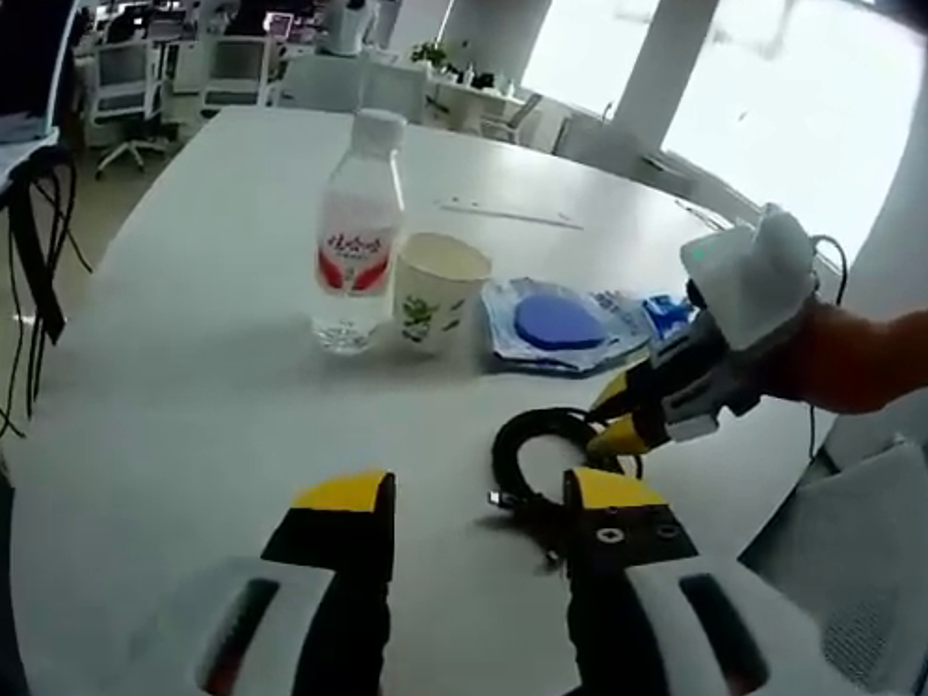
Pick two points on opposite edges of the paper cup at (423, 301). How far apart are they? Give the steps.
True span ≈ 9.3 cm
Edge pixels: (404, 342), (455, 239)
Span in the image = sqrt((455 - 404)^2 + (342 - 239)^2) = 115 px
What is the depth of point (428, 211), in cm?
55.4
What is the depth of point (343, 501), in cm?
8.2
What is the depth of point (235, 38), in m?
1.647
